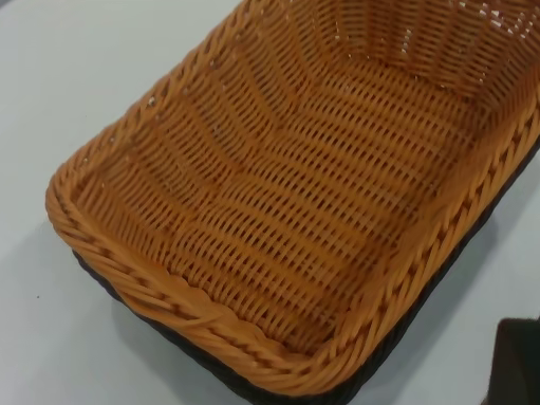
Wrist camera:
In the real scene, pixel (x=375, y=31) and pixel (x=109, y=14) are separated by 28.2 centimetres, point to point.
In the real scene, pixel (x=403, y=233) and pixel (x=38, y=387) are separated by 28.0 centimetres, point to point.
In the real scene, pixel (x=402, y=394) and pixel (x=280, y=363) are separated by 16.2 centimetres, point to point.
